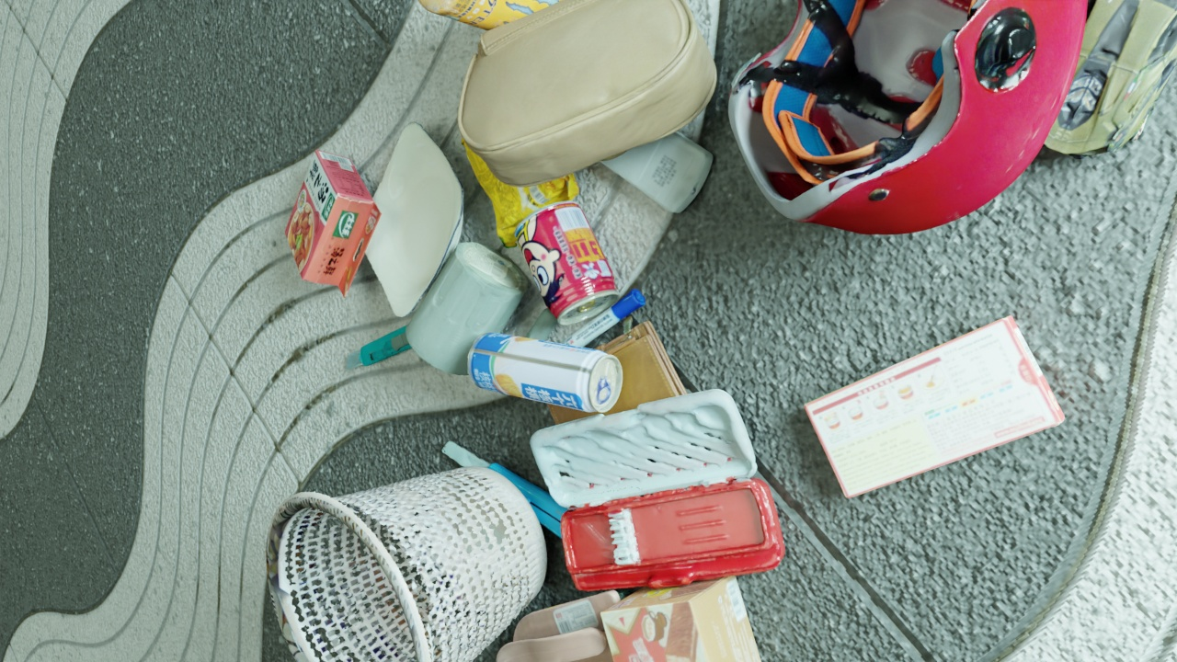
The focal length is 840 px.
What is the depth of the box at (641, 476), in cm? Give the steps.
Opposite edges: (562, 544), (771, 492)
Real size ≈ 18.2 cm
Size in pixels = √((771 − 562)² + (544 − 492)²) = 215 px
Distance from the camera = focal length × real size / size in pixels = 840 × 18.2 / 215 = 71.1 cm
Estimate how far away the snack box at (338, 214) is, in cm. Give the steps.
Opposite edges: (352, 163), (303, 279)
Real size ≈ 13.9 cm
Size in pixels = √((352 − 303)² + (279 − 163)²) = 126 px
Distance from the camera = focal length × real size / size in pixels = 840 × 13.9 / 126 = 92.7 cm
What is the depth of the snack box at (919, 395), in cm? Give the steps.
Opposite edges: (827, 459), (1040, 369)
Real size ≈ 16.4 cm
Size in pixels = √((1040 − 827)² + (459 − 369)²) = 231 px
Distance from the camera = focal length × real size / size in pixels = 840 × 16.4 / 231 = 59.6 cm
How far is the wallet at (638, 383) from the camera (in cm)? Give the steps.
Opposite edges: (550, 414), (668, 355)
Real size ≈ 11.7 cm
Size in pixels = √((668 − 550)² + (414 − 355)²) = 132 px
Distance from the camera = focal length × real size / size in pixels = 840 × 11.7 / 132 = 74.5 cm
